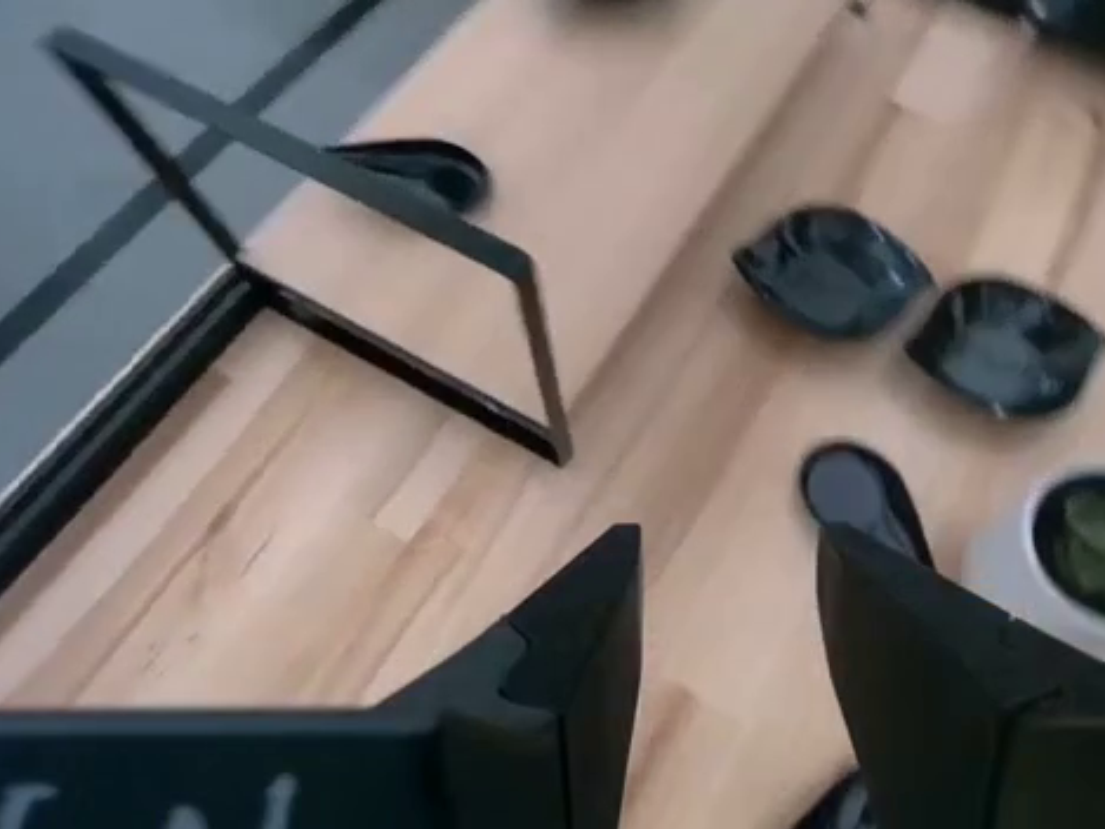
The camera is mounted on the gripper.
Not the length, the width: how wide is the glossy black teardrop-shaped mini plate seen at [1002, 345] (metres)? Round it. It measures about 0.09 meters.
Tell me how far into the scene the glossy black teardrop-shaped mini plate seen at [1002, 345] sits, measured from the camera. In metres, please. Round it. Depth: 0.40 meters.
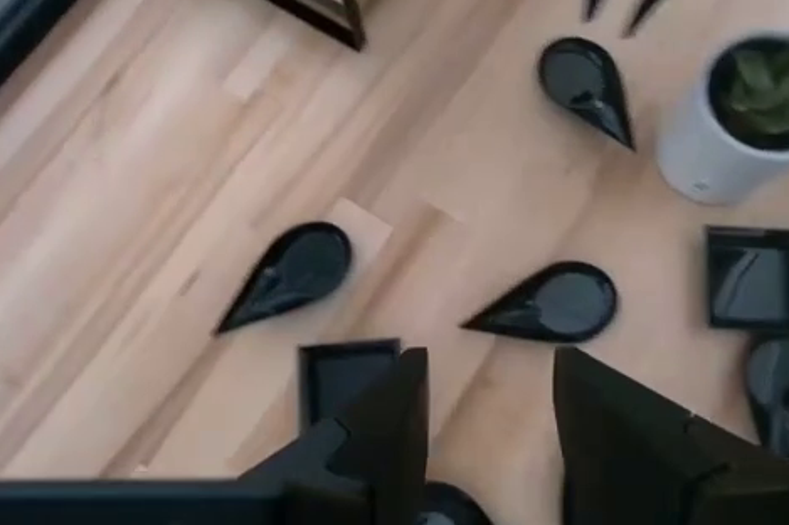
Not the length, the width: how wide is the glossy black teardrop plate seen at [559, 308] (metres)? Round it. It measures about 0.04 meters.
Tell me how far into the scene the glossy black teardrop plate seen at [559, 308] sits, measured from the camera. In metres, please. Round it. Depth: 0.33 meters.
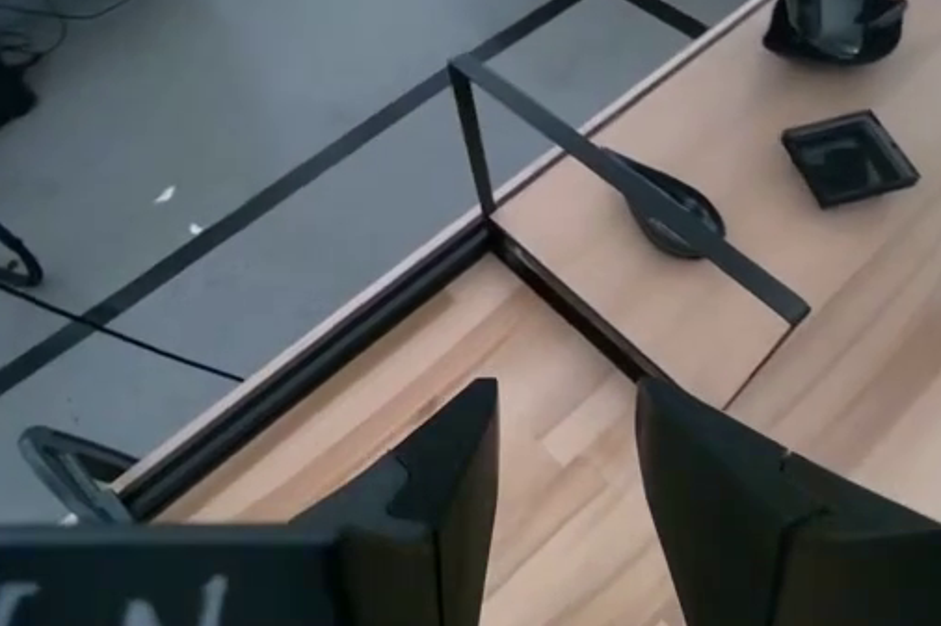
Not the length, the width: how wide is the square plate (metres)? Round it. It measures about 0.06 meters.
Tell me how far into the scene the square plate sits, measured from the camera. In metres, please. Round it. Depth: 0.38 meters.
